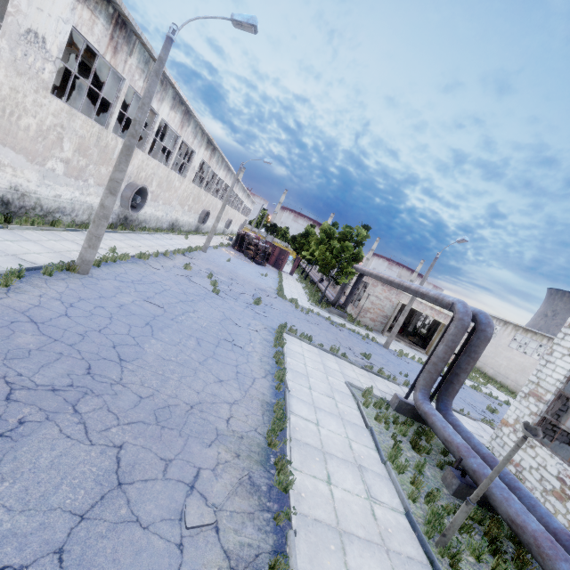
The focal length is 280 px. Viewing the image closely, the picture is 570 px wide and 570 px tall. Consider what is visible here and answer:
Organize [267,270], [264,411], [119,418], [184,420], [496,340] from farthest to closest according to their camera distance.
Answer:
[496,340], [267,270], [264,411], [184,420], [119,418]

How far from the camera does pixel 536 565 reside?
6.99m

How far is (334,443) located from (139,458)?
16.7ft

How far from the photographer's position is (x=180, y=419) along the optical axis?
6047 millimetres

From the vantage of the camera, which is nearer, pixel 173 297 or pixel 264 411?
pixel 264 411

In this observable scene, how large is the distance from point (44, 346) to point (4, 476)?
3141mm

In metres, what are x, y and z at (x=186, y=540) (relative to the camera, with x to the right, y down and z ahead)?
(-1.39, 3.59, 4.01)

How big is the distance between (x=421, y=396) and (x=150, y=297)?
11.4m

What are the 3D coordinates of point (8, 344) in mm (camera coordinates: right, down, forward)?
(-5640, 1208, 5812)

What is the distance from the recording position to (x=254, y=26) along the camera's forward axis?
362 inches

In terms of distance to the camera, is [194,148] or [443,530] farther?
[194,148]

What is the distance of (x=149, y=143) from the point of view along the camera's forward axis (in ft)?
61.4

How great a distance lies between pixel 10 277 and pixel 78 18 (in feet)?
33.9

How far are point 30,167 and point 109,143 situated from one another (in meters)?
4.72

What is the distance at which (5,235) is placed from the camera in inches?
413

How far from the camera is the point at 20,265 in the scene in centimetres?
809

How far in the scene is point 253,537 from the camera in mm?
4473

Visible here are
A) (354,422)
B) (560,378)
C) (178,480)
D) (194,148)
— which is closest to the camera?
(178,480)

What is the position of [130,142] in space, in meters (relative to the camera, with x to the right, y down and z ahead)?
(-5.25, -4.85, 9.68)

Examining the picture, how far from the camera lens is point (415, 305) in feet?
100

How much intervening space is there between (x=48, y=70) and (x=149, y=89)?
4642mm

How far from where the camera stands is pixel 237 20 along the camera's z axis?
30.0 feet

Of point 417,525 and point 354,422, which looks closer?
point 417,525
